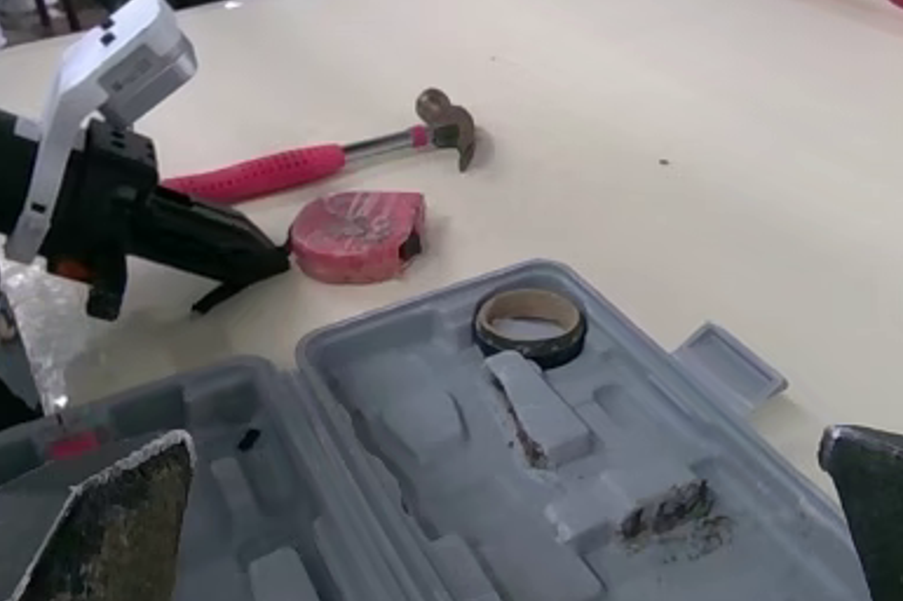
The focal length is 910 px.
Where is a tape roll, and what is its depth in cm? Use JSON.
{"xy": [526, 304], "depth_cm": 36.1}
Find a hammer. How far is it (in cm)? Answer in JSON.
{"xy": [449, 127], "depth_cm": 49.3}
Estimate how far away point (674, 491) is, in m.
0.28
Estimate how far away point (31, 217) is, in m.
0.35
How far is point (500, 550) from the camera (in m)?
0.28
